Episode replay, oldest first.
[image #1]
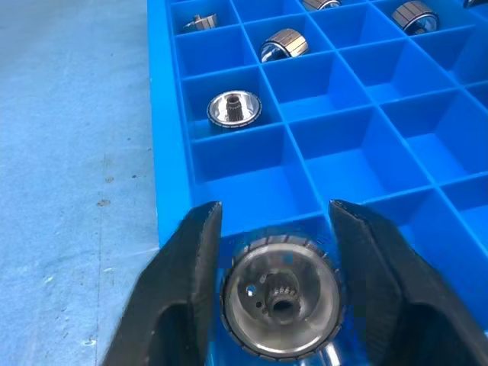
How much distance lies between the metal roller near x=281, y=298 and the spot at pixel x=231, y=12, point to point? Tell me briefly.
24.8cm or so.

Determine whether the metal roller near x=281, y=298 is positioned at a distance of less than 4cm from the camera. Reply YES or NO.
NO

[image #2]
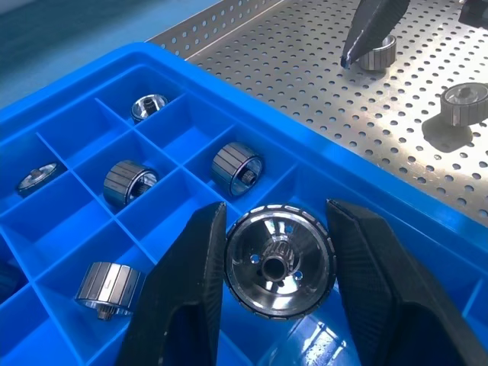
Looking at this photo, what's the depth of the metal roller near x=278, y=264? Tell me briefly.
I'd say 8.6cm.

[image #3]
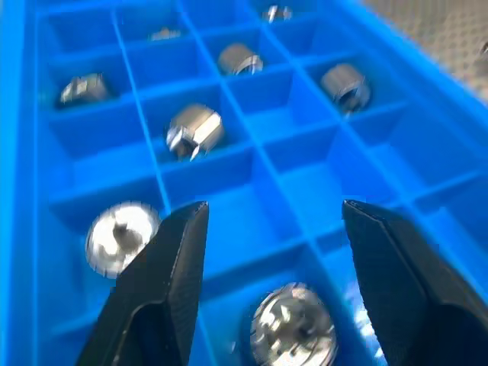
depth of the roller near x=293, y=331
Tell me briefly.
That's 11.6cm.

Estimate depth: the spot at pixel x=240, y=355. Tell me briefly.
It's 12.8cm away.

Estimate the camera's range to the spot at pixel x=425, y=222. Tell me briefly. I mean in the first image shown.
Approximately 13.9cm.

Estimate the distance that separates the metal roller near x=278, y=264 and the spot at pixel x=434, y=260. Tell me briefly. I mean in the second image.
I'd say 11.6cm.

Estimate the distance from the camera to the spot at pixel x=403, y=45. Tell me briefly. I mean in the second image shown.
I'd say 33.9cm.

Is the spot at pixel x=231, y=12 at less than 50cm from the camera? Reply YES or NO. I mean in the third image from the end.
YES

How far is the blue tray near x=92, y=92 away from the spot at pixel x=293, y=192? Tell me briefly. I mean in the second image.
About 18.0cm.

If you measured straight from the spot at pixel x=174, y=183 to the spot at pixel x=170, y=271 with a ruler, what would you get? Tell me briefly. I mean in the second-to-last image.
About 14.1cm, straight-line.

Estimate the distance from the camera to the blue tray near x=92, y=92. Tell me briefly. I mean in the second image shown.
24.0cm.

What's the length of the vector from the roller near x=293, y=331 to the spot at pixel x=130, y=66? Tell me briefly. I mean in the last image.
roughly 19.7cm

